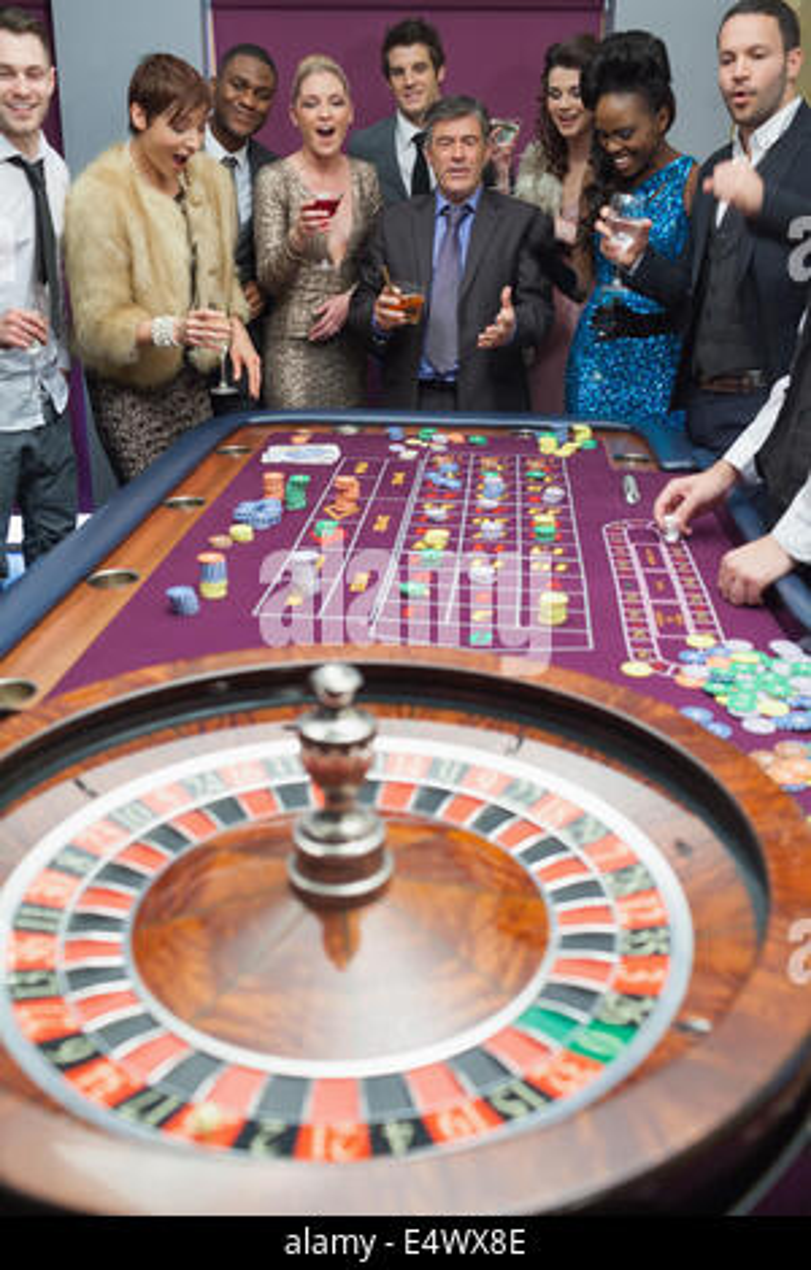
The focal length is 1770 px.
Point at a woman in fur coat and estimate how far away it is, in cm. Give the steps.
Position in the image: (158, 271)
Edges: (147, 466), (163, 55)
Span in the image = sqrt((163 - 147)^2 + (466 - 55)^2) = 411 px
Actual span: about 86.2 cm
Depth = focal length * actual span / span in the image = 1770 * 86.2 / 411 = 371.2 cm
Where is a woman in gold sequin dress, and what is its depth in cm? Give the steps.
Position in the image: (314, 249)
Edges: (309, 406), (320, 58)
Span in the image = sqrt((320 - 309)^2 + (406 - 58)^2) = 348 px
Actual span: about 82.0 cm
Depth = focal length * actual span / span in the image = 1770 * 82.0 / 348 = 417.1 cm
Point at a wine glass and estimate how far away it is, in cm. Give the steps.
Position in the image: (36, 344)
Edges: (33, 395), (39, 282)
Span in the image = sqrt((39 - 33)^2 + (395 - 282)^2) = 113 px
Actual span: about 23.5 cm
Depth = focal length * actual span / span in the image = 1770 * 23.5 / 113 = 368.1 cm
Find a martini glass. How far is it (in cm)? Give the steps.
Position in the image: (623, 231)
Edges: (615, 293), (628, 195)
Span in the image = sqrt((628 - 615)^2 + (293 - 195)^2) = 99 px
Actual span: about 18.7 cm
Depth = focal length * actual span / span in the image = 1770 * 18.7 / 99 = 334.3 cm
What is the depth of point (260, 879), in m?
1.958
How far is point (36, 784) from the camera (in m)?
2.046
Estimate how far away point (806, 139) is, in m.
3.404
